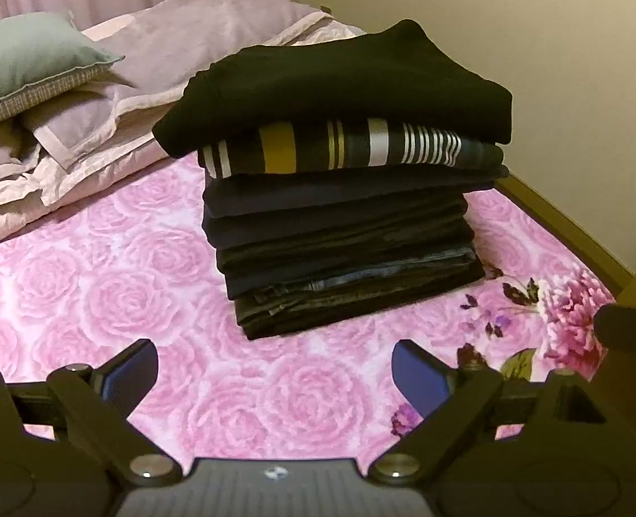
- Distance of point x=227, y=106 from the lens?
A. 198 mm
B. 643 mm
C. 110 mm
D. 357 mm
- D. 357 mm
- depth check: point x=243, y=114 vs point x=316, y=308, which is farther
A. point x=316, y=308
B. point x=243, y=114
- A. point x=316, y=308
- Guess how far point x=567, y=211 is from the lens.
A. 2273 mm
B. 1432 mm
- B. 1432 mm
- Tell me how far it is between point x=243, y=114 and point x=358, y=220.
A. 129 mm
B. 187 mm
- B. 187 mm
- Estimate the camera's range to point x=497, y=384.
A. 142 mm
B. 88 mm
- B. 88 mm
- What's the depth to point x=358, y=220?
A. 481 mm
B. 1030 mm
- A. 481 mm
